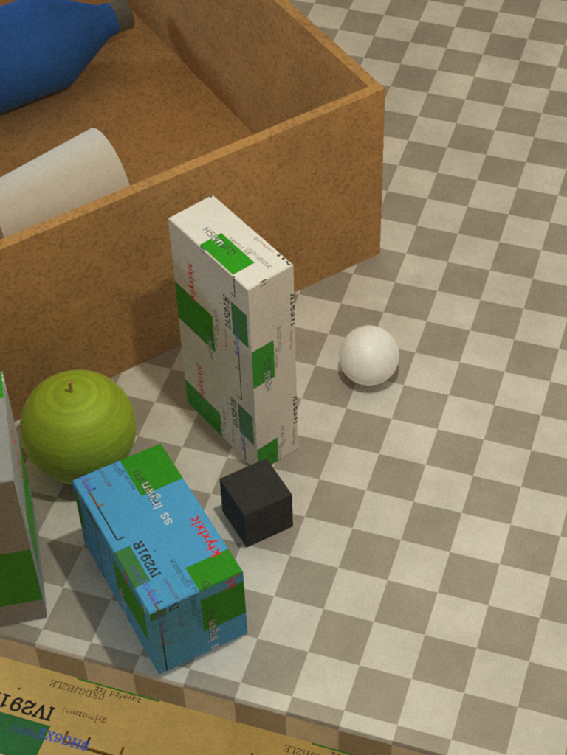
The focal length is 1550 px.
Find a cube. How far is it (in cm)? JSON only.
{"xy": [256, 502], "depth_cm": 107.1}
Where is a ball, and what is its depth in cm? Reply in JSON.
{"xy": [368, 355], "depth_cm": 115.8}
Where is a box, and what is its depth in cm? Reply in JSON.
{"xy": [236, 329], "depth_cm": 104.0}
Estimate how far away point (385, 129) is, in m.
1.395
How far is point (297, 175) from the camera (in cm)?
117.0
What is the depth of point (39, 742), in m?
2.043
